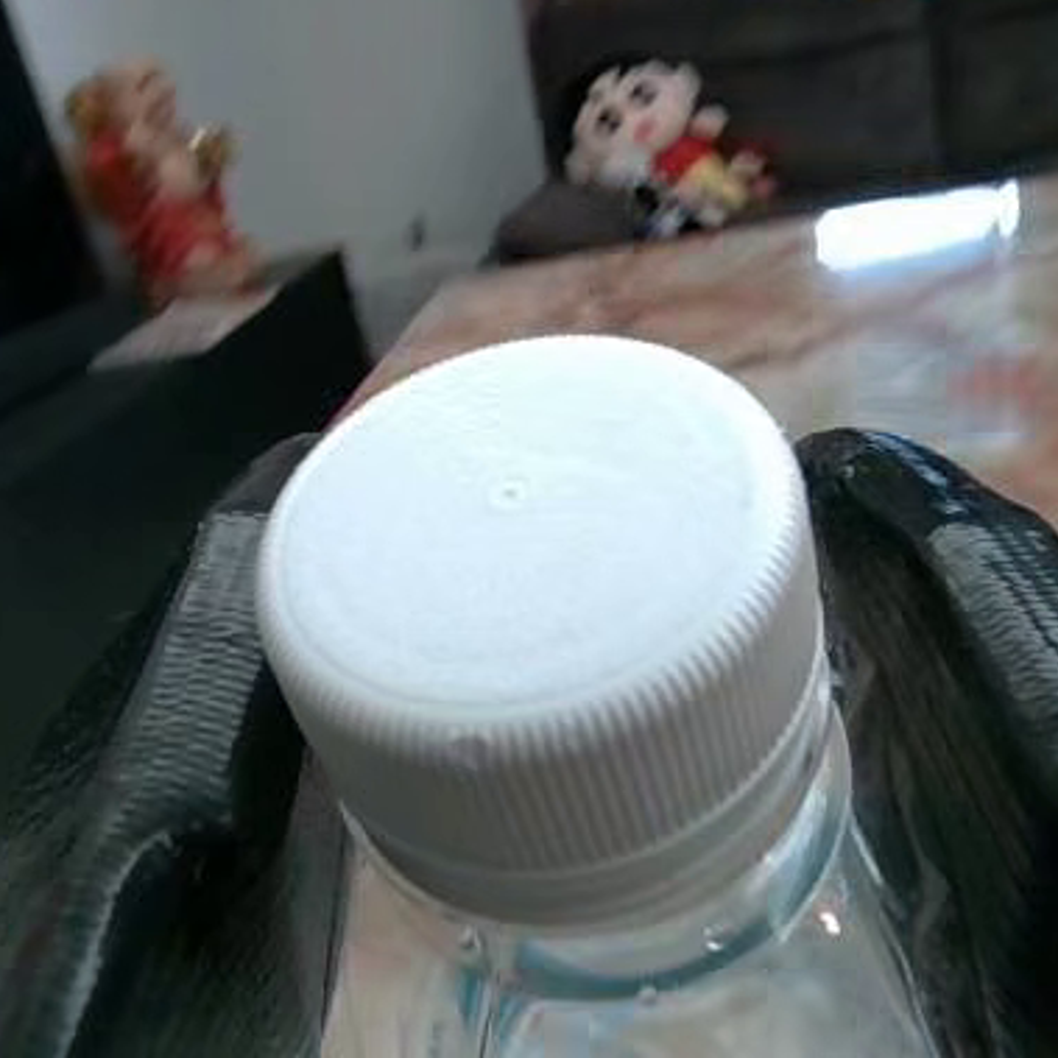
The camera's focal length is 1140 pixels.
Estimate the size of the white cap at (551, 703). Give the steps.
Real span ~ 3.8 cm
Endpoints: (507, 346), (579, 922)
Span in pixels = sqrt((579 - 507)**2 + (922 - 346)**2) = 580 px
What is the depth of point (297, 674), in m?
0.063
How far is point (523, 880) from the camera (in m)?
0.064
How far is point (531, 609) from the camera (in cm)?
6.3
